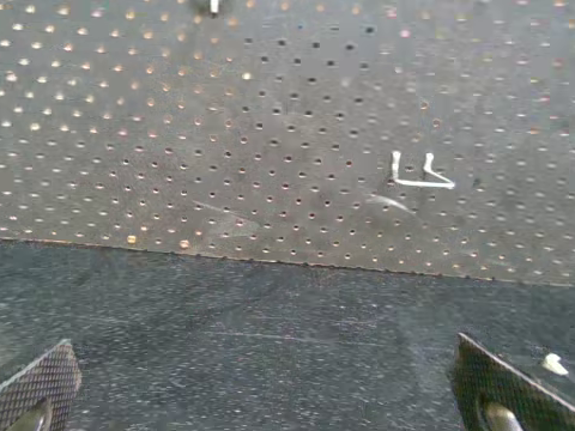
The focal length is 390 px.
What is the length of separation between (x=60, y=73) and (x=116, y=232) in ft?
0.483

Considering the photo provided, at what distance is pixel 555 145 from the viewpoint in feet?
1.098

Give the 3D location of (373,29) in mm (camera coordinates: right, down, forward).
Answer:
(63, -139, 295)

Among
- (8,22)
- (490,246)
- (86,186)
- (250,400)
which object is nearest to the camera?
(250,400)

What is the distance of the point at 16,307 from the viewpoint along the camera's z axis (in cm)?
29.1

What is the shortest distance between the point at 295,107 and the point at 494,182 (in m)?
0.183

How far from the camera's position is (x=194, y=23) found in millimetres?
288

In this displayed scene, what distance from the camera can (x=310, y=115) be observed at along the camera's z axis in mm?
320

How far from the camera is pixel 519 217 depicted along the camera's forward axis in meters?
0.362

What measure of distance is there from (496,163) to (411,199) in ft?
0.241

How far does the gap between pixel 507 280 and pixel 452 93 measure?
193 mm

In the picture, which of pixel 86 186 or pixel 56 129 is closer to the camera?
pixel 56 129

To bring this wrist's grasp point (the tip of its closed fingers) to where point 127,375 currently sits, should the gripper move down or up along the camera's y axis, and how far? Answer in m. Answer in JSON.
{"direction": "down", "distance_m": 0.072}

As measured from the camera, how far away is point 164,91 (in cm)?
30.8

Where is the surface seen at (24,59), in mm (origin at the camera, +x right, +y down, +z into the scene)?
(-212, -126, 294)

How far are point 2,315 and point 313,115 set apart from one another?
0.292 metres

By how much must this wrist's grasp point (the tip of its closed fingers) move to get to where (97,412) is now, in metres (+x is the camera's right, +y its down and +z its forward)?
(-0.108, 0.085, 0.131)

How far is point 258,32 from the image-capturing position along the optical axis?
29.3 centimetres

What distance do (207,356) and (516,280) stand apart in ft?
0.994

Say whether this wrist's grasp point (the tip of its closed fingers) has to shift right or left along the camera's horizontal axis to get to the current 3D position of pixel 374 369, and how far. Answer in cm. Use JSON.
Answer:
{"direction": "right", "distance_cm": 7.0}

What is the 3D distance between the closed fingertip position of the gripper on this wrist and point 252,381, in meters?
0.182

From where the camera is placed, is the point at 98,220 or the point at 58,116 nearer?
the point at 58,116

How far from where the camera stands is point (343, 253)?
0.374m

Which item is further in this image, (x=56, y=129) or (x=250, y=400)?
(x=56, y=129)

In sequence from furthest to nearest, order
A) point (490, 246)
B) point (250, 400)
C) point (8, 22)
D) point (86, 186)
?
point (490, 246), point (86, 186), point (8, 22), point (250, 400)

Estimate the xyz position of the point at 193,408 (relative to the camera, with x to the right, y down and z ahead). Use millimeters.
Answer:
(-59, 121, 238)

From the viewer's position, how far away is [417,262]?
14.97 inches
